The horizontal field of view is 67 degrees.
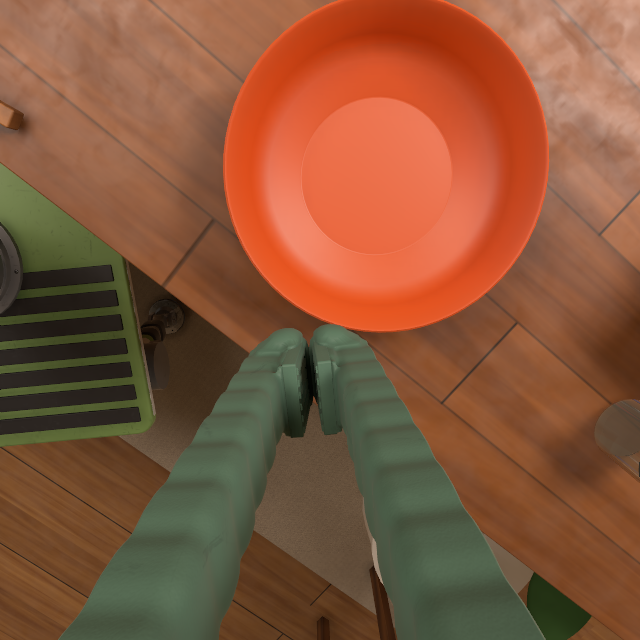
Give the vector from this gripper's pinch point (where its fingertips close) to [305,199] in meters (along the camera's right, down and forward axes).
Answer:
(-0.010, -0.144, 0.250)

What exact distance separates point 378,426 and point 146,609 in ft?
0.251

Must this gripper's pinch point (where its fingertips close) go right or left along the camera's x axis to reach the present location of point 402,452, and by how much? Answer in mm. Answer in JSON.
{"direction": "right", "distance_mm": 25}

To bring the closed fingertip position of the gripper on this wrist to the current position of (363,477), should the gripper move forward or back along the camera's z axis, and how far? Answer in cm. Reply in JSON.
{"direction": "back", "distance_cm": 10.1}

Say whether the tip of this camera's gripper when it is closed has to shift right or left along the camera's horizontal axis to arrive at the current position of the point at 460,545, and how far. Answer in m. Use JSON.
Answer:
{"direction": "right", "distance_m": 0.030}

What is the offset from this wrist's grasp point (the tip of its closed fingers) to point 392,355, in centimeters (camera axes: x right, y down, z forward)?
(8.3, 1.4, 29.6)

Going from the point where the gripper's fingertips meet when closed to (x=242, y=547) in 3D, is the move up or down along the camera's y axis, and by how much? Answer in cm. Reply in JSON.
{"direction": "down", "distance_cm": 3.6}

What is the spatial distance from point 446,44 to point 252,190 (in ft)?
0.694

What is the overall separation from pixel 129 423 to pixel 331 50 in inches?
27.57

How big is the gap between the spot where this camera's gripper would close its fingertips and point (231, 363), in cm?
117.3

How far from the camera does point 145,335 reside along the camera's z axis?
1.063 meters

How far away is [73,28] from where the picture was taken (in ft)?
1.478

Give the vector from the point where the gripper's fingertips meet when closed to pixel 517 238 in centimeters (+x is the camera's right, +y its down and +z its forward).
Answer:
(18.2, -9.8, 20.7)

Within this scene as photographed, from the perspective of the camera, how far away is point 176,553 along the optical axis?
95 mm

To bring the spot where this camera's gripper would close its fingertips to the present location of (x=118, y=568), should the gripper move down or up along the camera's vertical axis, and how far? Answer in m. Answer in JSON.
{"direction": "down", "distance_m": 0.023}

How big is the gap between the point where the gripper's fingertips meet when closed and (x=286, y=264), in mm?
250

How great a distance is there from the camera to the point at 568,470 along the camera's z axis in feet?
1.851

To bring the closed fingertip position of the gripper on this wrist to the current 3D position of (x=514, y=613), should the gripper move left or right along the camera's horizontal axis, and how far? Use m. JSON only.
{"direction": "right", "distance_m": 0.034}

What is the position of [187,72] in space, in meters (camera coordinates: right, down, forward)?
(-0.125, -0.234, 0.461)

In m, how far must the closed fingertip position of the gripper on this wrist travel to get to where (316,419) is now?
1.216
